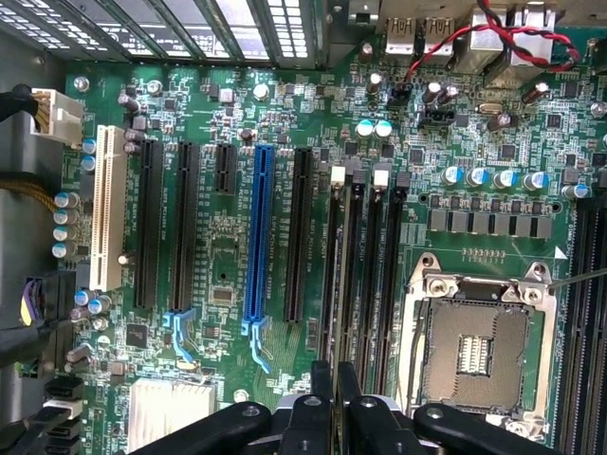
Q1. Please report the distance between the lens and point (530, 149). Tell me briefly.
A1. From the viewpoint of this photo, point (530, 149) is 189 mm away.

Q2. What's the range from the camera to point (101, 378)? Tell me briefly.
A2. Measured from the camera, point (101, 378) is 211 mm away.

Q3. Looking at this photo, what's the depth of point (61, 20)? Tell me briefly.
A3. From the lens, point (61, 20) is about 162 mm away.

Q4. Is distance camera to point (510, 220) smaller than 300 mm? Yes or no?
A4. yes

